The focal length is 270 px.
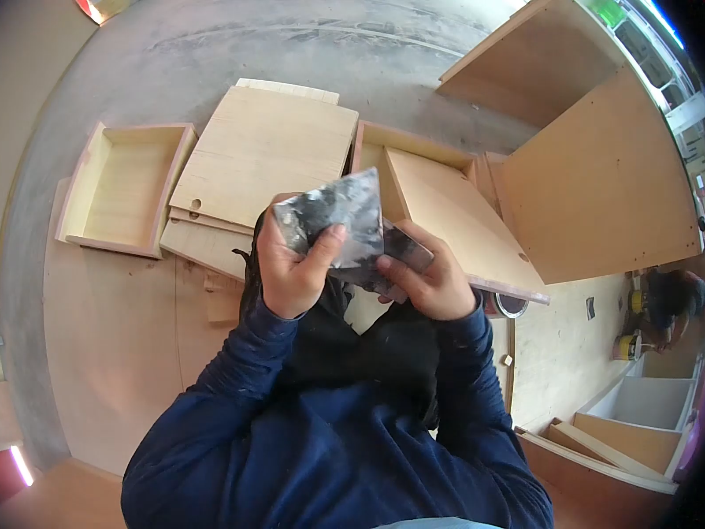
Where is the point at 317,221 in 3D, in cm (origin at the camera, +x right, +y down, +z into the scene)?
(-3.3, -4.1, 25.6)

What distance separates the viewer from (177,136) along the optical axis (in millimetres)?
644

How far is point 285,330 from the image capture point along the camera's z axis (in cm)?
28.0

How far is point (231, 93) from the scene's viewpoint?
720 millimetres

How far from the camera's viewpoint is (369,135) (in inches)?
31.61

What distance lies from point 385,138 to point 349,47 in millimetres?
618

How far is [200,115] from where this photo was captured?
0.840m

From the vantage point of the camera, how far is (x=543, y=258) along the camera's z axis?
87.6 cm

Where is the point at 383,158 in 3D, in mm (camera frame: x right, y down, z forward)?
(98, -321, 782)

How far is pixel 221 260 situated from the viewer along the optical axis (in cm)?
68.5

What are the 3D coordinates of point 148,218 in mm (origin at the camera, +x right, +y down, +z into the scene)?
(-605, -139, 638)

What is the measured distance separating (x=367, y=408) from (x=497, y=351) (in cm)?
80.0

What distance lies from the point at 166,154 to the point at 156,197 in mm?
140

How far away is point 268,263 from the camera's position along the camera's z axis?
0.260 metres

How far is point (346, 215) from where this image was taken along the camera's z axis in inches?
10.18
